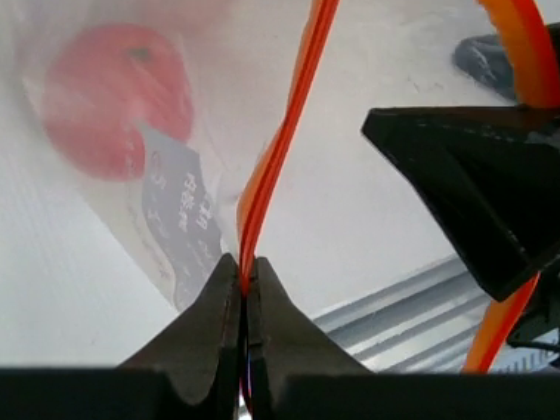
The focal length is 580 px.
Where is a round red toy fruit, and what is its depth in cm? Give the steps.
Location: (117, 77)
Edge pixels: (65, 155), (173, 46)
Size in pixels = √((173 − 65)² + (155 − 46)²) = 153 px
Actual size ≈ 9.7 cm
Distance = focal length × actual size ÷ size in pixels = 580 × 9.7 ÷ 153 = 36.8 cm
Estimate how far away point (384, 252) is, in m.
0.479
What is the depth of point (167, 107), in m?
0.371
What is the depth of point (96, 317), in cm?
39.2
